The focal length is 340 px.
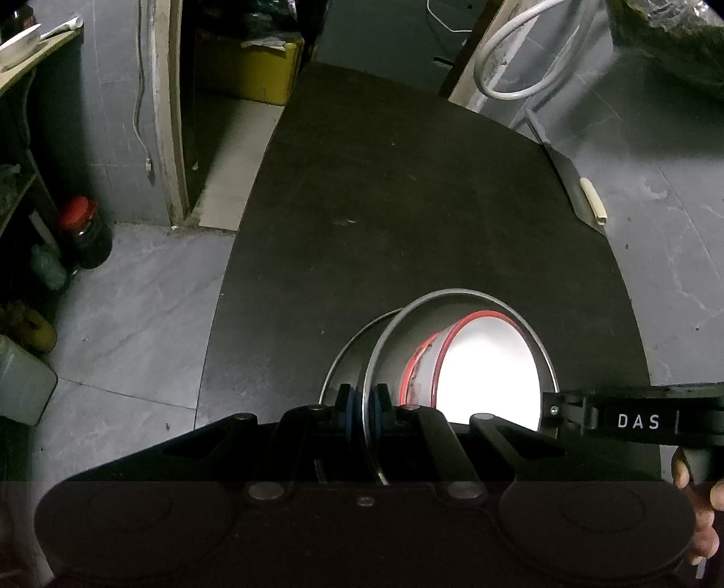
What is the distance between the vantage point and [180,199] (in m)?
0.94

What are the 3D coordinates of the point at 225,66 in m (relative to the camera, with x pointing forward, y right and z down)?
(1.188, -0.670, -1.156)

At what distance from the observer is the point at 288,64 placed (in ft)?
4.01

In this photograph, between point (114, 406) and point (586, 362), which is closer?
point (586, 362)

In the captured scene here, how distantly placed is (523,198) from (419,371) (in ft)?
1.08

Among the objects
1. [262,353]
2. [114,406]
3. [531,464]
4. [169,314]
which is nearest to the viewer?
[531,464]

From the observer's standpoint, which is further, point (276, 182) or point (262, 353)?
point (276, 182)

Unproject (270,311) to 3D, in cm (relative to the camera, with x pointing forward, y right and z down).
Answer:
(21.1, -6.2, 0.1)

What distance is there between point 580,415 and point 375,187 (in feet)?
0.80

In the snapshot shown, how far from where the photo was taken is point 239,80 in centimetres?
127.2

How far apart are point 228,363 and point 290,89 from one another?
166.7 cm

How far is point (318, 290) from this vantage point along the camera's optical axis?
0.748ft

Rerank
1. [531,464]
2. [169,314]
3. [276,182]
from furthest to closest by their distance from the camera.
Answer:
1. [169,314]
2. [276,182]
3. [531,464]

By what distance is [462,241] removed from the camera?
0.30 m

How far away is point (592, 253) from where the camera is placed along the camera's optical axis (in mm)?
379

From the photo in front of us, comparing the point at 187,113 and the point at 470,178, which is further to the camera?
the point at 187,113

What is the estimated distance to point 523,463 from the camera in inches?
2.54

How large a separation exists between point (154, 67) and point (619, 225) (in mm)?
990

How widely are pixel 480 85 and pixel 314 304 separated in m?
0.58

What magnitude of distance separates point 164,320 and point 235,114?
1.07m

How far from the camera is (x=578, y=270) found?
13.63 inches

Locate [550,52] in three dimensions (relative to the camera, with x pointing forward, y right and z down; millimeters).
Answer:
(477, 386, -547)

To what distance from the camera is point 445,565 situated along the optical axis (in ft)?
0.13
